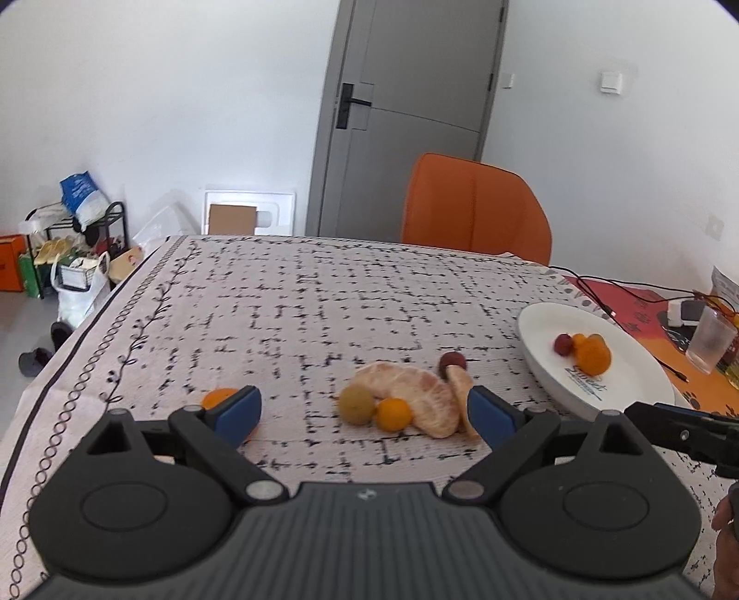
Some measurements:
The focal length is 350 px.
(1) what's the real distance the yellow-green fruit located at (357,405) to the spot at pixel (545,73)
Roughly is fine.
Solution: 162 centimetres.
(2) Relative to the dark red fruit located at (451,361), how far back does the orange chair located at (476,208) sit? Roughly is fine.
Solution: 59 centimetres.
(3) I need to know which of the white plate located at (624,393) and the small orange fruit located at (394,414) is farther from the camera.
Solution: The white plate.
